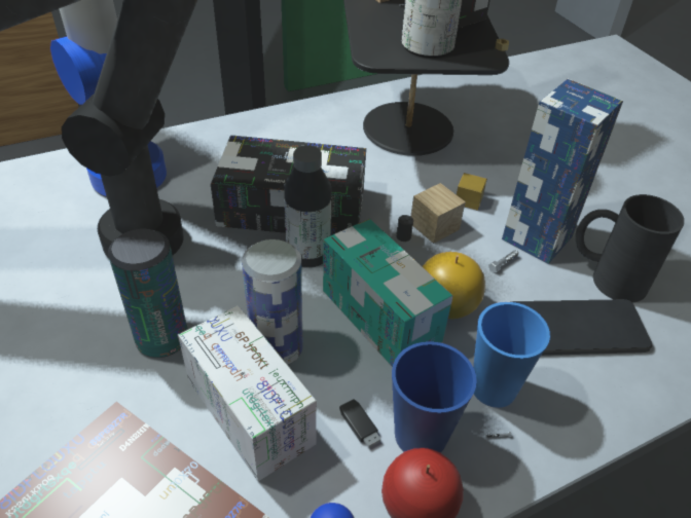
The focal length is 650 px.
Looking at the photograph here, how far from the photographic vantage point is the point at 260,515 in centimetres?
54.9

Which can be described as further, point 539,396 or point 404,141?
point 404,141

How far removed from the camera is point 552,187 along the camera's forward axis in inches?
28.40

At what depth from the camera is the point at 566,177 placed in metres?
0.703

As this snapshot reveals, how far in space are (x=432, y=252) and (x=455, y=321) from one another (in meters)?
0.110

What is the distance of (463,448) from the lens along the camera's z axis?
1.991ft

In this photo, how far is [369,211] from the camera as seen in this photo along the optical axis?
0.845 meters

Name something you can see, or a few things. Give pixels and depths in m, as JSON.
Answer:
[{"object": "mug", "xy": [632, 246], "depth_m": 0.692}, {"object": "plug", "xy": [360, 422], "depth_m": 0.614}, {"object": "can", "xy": [149, 291], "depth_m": 0.599}, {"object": "block", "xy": [471, 190], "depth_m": 0.834}]

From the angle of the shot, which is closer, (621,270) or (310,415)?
(310,415)

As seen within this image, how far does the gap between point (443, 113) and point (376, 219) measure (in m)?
0.280

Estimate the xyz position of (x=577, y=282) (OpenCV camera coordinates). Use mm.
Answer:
(276, 28, 766)

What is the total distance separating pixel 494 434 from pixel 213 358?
10.66 inches

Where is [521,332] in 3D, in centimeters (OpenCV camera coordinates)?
(17.0, 7.1, 62.4)

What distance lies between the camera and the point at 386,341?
658mm

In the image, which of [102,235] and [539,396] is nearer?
[539,396]

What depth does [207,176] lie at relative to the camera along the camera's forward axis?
0.884 metres

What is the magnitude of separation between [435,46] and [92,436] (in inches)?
22.19

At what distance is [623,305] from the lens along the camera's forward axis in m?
0.731
